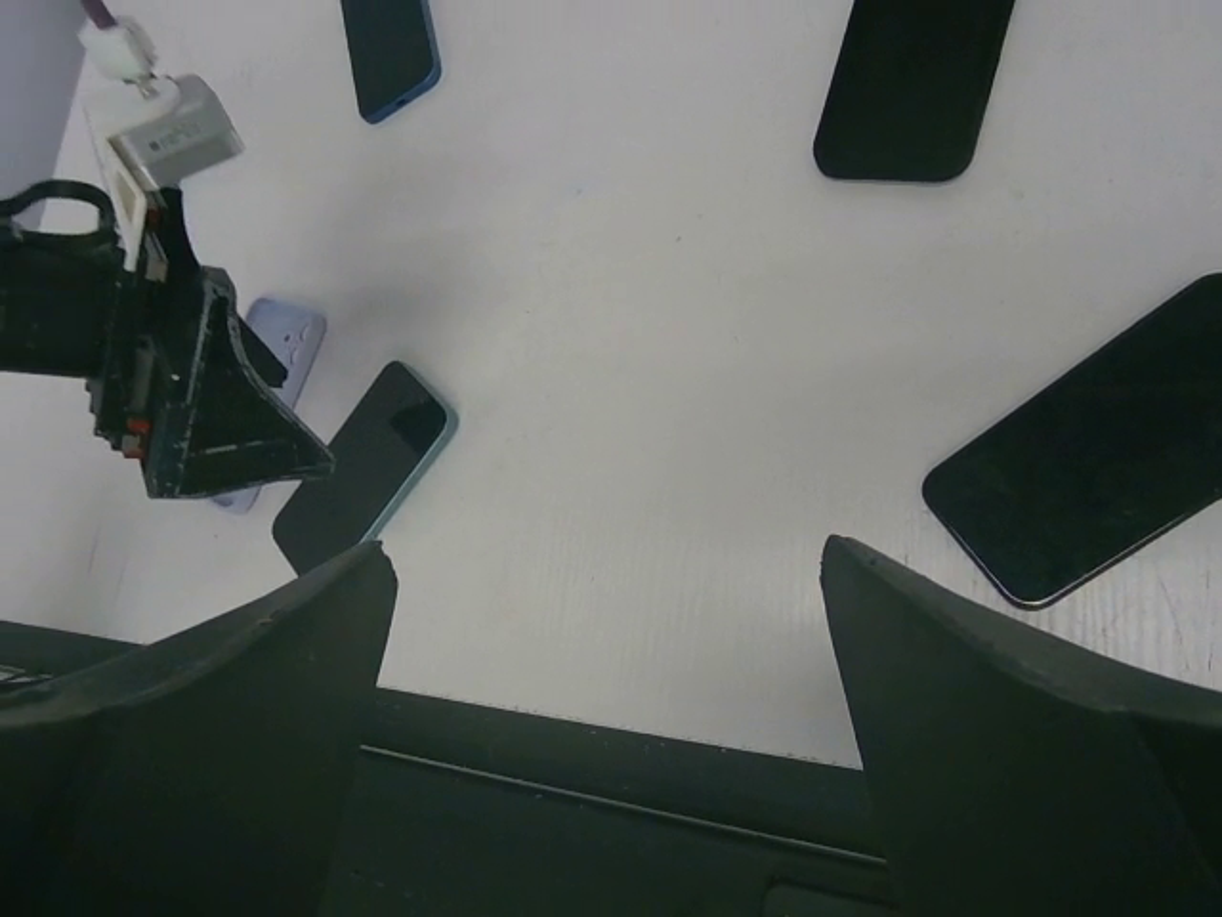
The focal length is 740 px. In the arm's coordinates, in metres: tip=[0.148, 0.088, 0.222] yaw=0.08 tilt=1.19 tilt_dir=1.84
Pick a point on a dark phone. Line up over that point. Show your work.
Dark phone: pixel (1110, 457)
Where the gripper would land: (803, 609)
Error right in the picture ≈ 0.129 m
Error up in the picture ≈ 0.055 m
Picture right, in the arm's axes = (cos(yaw), sin(yaw)) = (cos(0.08), sin(0.08)) = (0.997, 0.080)
Picture up, in the arm's axes = (-sin(yaw), cos(yaw)) = (-0.080, 0.997)
Move = error right · picture right + error up · picture up = 0.129 · (0.997, 0.080) + 0.055 · (-0.080, 0.997) = (0.124, 0.065) m
New position = tip + move = (0.148, 0.088) + (0.124, 0.065) = (0.272, 0.153) m
Distance to move = √(0.124² + 0.065²) = 0.140 m
Already lined up (within 0.02 m)? 0.140 ≥ 0.02, so no
